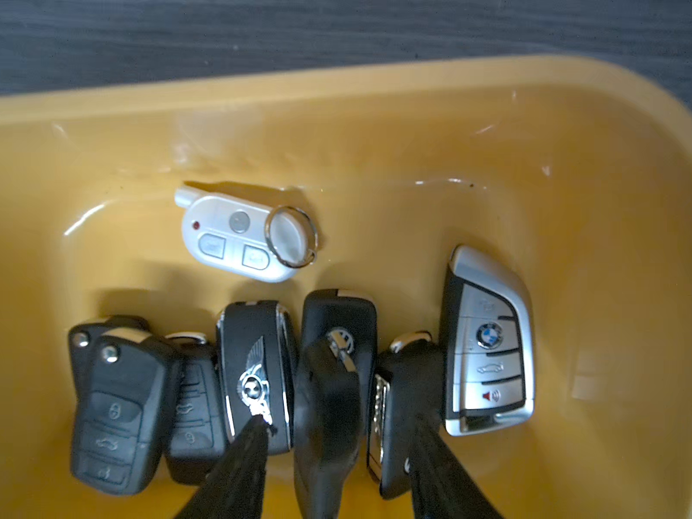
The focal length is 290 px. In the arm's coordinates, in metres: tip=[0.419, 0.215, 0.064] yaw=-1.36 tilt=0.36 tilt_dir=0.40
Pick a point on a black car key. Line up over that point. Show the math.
Black car key: pixel (325, 404)
Where the gripper would land: (348, 426)
Offset right in the image: about -0.007 m
Offset up in the image: about 0.010 m
Image right, in the arm's axes = (cos(yaw), sin(yaw)) = (cos(-1.36), sin(-1.36)) = (0.209, -0.978)
Image up, in the arm's axes = (-sin(yaw), cos(yaw)) = (0.978, 0.209)
Move = offset right * image right + offset up * image up = -0.007 * (0.209, -0.978) + 0.010 * (0.978, 0.209) = (0.008, 0.009) m
New position = tip + move = (0.419, 0.215) + (0.008, 0.009) = (0.427, 0.224) m
Distance to move = sqrt(0.008^2 + 0.009^2) = 0.012 m
Lined up to begin with (within 0.02 m)? 0.012 < 0.02, so yes
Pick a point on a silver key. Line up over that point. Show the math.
Silver key: pixel (488, 341)
Where the gripper would land: (348, 426)
Offset right in the image: about 0.055 m
Offset up in the image: about 0.017 m
Image right, in the arm's axes = (cos(yaw), sin(yaw)) = (cos(-1.36), sin(-1.36)) = (0.209, -0.978)
Image up, in the arm's axes = (-sin(yaw), cos(yaw)) = (0.978, 0.209)
Move = offset right * image right + offset up * image up = 0.055 * (0.209, -0.978) + 0.017 * (0.978, 0.209) = (0.028, -0.050) m
New position = tip + move = (0.419, 0.215) + (0.028, -0.050) = (0.447, 0.165) m
Distance to move = sqrt(0.028^2 + (-0.050)^2) = 0.057 m
Lined up to begin with (within 0.02 m)? 0.057 >= 0.02, so no
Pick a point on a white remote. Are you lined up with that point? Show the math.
White remote: pixel (245, 238)
Where the gripper would land: (348, 426)
Offset right in the image: about -0.045 m
Offset up in the image: about 0.056 m
Image right, in the arm's axes = (cos(yaw), sin(yaw)) = (cos(-1.36), sin(-1.36)) = (0.209, -0.978)
Image up, in the arm's axes = (-sin(yaw), cos(yaw)) = (0.978, 0.209)
Move = offset right * image right + offset up * image up = -0.045 * (0.209, -0.978) + 0.056 * (0.978, 0.209) = (0.045, 0.056) m
New position = tip + move = (0.419, 0.215) + (0.045, 0.056) = (0.464, 0.271) m
Distance to move = sqrt(0.045^2 + 0.056^2) = 0.072 m
Lined up (within 0.02 m)? 0.072 >= 0.02, so no
